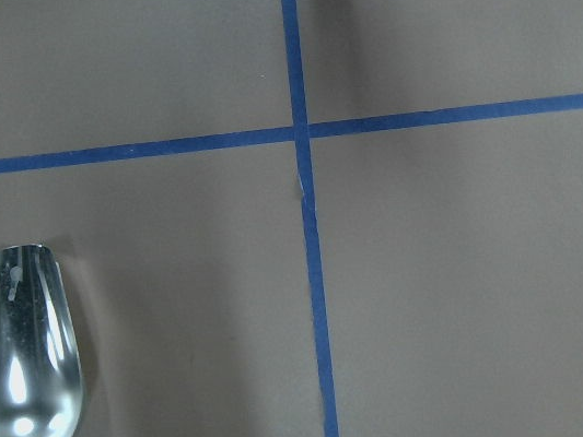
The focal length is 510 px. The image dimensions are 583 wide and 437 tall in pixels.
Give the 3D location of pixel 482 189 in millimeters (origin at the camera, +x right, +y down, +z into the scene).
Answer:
(132, -20, 350)

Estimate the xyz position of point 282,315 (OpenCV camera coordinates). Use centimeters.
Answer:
(-0.6, 6.8, 35.5)

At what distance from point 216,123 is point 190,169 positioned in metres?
0.04

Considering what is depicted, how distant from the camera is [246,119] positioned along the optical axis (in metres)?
0.35

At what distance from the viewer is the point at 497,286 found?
0.35 metres

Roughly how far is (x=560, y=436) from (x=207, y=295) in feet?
0.88

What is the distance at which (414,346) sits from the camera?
355 mm

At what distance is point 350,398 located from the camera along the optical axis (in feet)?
1.17

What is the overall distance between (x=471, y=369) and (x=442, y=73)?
0.677 feet

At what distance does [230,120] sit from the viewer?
35.0 cm

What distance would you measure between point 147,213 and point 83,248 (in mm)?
52

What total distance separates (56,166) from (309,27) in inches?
7.90

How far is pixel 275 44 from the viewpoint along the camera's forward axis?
1.139 feet

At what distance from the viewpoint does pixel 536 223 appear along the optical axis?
351 mm

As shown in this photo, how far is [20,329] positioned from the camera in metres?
0.34

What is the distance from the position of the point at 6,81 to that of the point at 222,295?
21.3 centimetres

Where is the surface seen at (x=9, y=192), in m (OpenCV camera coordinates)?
(-0.199, -0.018, 0.354)

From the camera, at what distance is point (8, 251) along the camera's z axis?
1.131 ft
